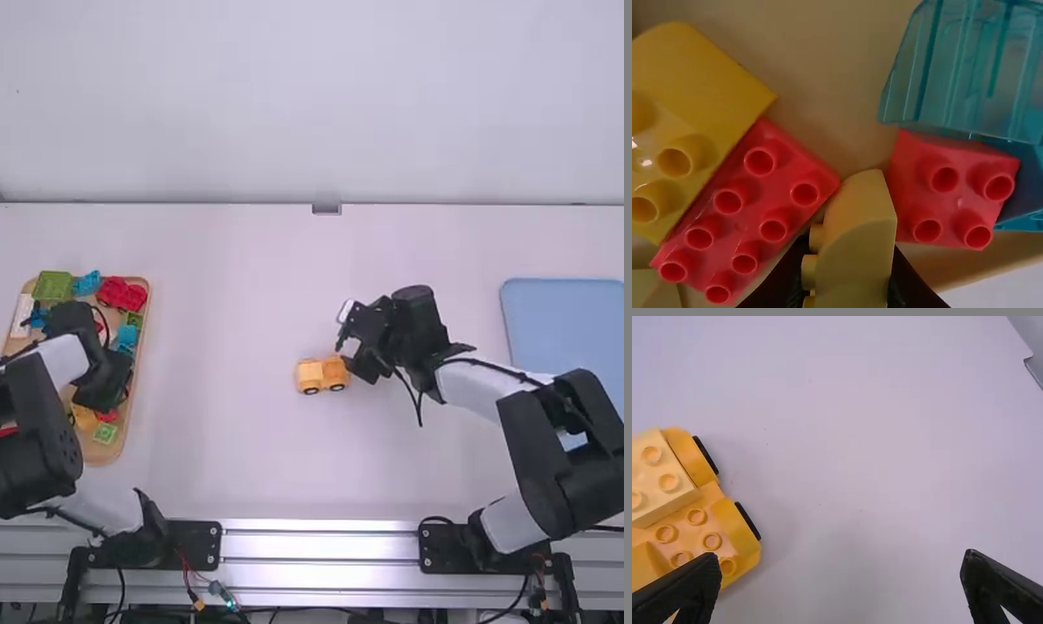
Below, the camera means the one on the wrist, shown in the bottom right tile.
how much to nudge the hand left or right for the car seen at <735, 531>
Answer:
2.1 in left, more or less.
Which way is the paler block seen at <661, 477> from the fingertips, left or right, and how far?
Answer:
Close to 3.3 in left.
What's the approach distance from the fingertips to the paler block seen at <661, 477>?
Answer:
About 1.3 in along the axis.
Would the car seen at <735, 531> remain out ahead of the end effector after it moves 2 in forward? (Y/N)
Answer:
N.
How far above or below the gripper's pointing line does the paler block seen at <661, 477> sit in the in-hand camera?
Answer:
Go 0.8 in up.
